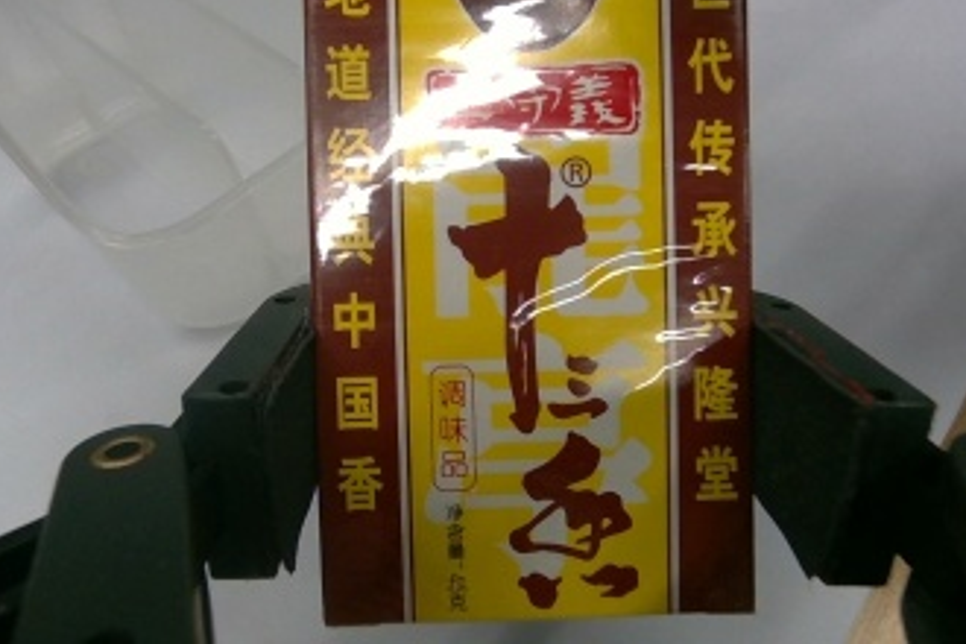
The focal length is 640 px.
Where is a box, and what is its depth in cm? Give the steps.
Position in the image: (528, 65)
Edges: (313, 283), (747, 275)
Size in the image = sqrt((747 - 313)^2 + (283 - 275)^2) = 434 px
True size: about 5.1 cm
Distance from the camera = focal length * true size / size in the image = 640 * 5.1 / 434 = 7.5 cm
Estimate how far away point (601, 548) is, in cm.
7.6
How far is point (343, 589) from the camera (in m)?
0.077
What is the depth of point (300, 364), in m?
0.072
